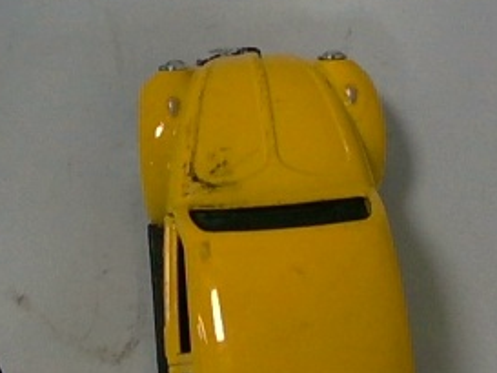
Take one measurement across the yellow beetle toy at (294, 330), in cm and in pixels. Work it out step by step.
Actual span ≈ 4.1 cm
Endpoints: (158, 341), (408, 321)
Span in the image = √((408 - 158)² + (341 - 321)²) = 251 px
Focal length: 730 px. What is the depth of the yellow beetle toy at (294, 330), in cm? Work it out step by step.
Distance from the camera = focal length × actual span / span in the image = 730 × 4.1 / 251 = 11.9 cm
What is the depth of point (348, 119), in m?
0.14
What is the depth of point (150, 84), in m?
0.14
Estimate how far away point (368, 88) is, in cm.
14.1
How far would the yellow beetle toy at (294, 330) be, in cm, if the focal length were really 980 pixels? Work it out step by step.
Distance from the camera = focal length × actual span / span in the image = 980 × 4.1 / 251 = 16.0 cm
